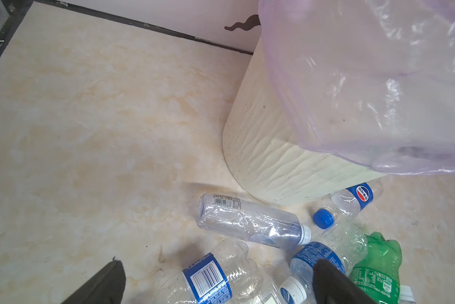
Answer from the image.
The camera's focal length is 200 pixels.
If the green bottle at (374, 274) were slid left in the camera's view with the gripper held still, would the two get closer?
Yes
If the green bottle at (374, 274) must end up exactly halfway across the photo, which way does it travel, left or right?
Left
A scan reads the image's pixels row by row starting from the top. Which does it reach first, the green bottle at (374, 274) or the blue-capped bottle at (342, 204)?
The blue-capped bottle
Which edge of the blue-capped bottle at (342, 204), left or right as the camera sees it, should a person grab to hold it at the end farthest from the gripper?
Right
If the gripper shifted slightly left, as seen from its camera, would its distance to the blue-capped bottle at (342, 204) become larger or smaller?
Larger
